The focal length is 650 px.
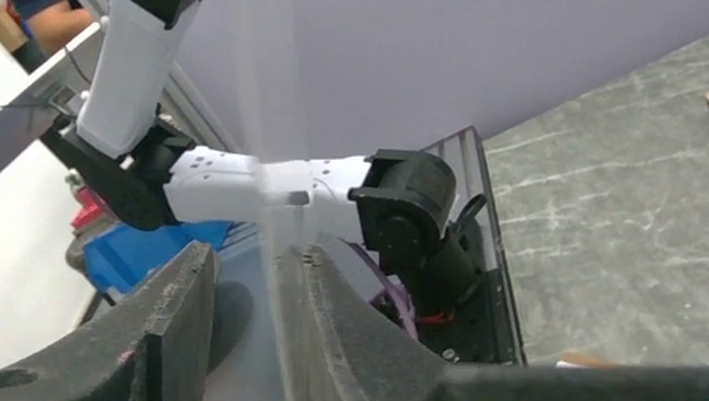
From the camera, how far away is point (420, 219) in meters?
0.528

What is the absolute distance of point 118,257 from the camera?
1007mm

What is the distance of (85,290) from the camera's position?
10.510ft

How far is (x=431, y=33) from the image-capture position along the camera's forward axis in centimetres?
78.9

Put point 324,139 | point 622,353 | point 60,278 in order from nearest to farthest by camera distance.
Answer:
1. point 622,353
2. point 324,139
3. point 60,278

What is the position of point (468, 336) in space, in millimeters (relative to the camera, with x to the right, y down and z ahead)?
(93, 112, 560)

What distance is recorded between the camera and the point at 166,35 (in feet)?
1.618

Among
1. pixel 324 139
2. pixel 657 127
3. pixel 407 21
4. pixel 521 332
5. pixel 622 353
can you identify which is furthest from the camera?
pixel 324 139

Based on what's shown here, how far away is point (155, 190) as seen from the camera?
1.962 ft

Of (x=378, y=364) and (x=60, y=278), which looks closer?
(x=378, y=364)

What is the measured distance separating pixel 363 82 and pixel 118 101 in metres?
0.362

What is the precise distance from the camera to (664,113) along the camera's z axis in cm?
67.3

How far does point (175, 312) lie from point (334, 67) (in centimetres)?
74.7

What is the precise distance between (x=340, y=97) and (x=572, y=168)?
302 mm

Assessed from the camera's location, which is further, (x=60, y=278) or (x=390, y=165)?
(x=60, y=278)

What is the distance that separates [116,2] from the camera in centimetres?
47.4

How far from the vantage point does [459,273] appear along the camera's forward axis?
58.3cm

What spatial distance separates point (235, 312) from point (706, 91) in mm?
564

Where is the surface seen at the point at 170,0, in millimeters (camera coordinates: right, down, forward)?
(-135, -146, 461)

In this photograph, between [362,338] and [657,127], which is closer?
[362,338]

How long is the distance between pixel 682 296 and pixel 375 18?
1.499 feet

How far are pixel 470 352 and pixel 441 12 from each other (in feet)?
1.349

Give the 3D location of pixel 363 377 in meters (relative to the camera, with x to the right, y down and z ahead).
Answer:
(0.001, 0.020, 0.075)
